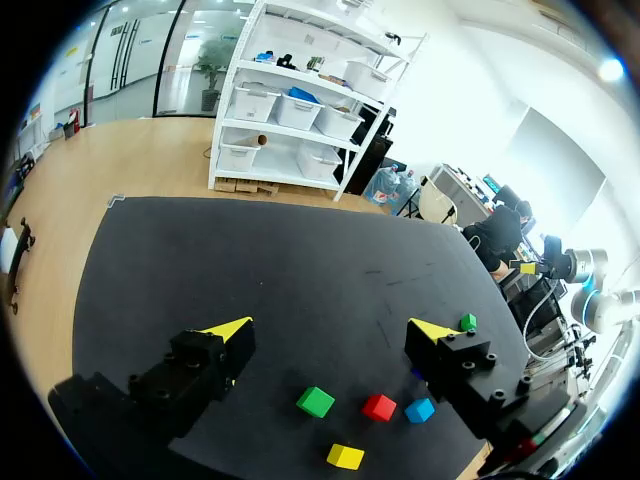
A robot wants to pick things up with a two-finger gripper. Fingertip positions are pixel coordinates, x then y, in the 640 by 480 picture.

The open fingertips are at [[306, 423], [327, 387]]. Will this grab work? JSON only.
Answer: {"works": true}

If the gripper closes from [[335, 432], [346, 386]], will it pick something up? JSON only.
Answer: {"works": false, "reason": "misses"}

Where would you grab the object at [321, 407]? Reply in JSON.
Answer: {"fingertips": [[293, 390], [328, 413]]}

